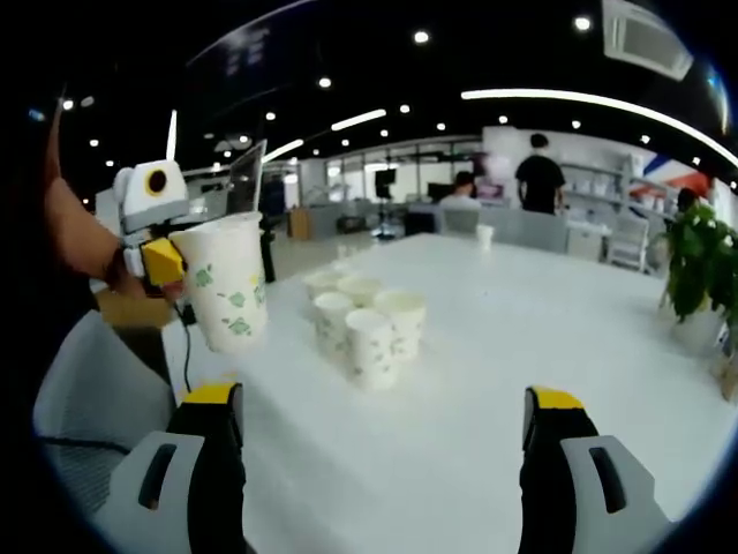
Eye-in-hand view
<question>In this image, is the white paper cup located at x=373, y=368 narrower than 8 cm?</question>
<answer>Yep</answer>
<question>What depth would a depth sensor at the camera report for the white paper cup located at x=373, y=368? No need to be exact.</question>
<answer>Approx. 27 cm</answer>
